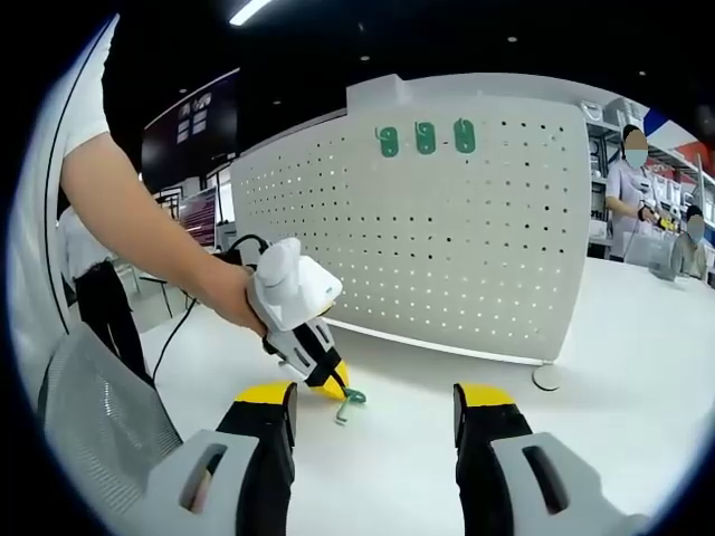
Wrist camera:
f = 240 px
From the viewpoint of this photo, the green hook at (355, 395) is 27 cm away.
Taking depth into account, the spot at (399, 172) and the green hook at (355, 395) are 30 cm apart.
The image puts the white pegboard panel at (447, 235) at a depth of 30 cm.
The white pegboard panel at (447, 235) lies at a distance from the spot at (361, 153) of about 17 cm.
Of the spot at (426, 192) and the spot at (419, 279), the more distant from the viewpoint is the spot at (419, 279).
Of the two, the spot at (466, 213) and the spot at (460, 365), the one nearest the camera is the spot at (466, 213).
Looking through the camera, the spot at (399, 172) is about 30 cm away.
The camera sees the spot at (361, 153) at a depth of 32 cm.
